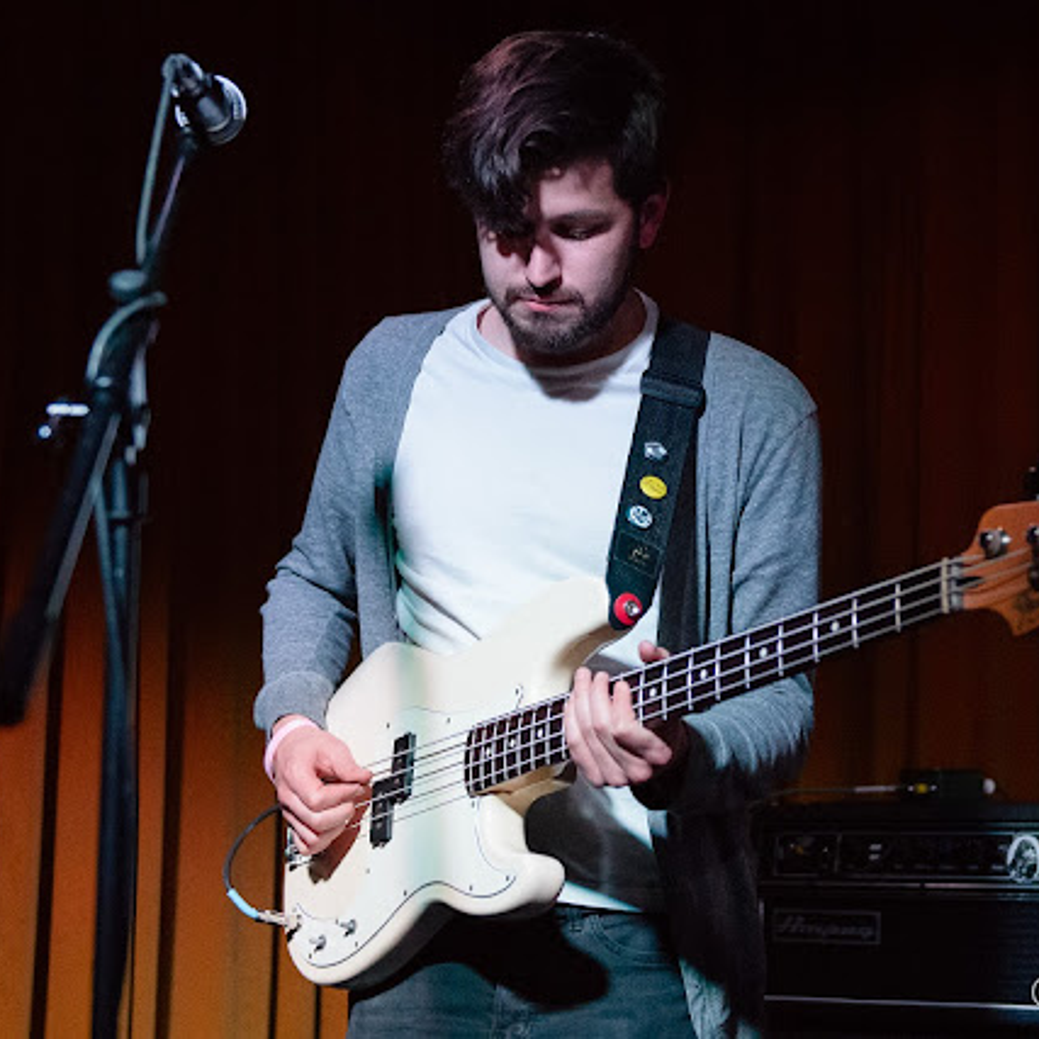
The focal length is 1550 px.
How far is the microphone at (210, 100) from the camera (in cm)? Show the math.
Opposite edges: (163, 71), (247, 118)
True size parallel to the image plane ≈ 8.0 cm
Size in pixels = √((247 − 163)² + (118 − 71)²) = 96 px
Distance = focal length × true size ÷ size in pixels = 1550 × 8.0 ÷ 96 = 129.2 cm
